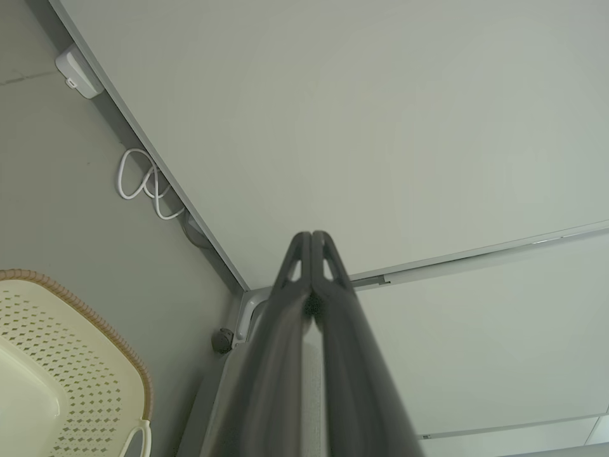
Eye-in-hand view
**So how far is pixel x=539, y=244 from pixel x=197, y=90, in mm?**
930 mm

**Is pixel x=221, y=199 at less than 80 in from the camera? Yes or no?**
yes

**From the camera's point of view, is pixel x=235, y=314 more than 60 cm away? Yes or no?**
yes

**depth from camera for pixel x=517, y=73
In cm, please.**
55.9 cm

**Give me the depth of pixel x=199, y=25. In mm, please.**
565 mm

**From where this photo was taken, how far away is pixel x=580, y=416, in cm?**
126.2 cm

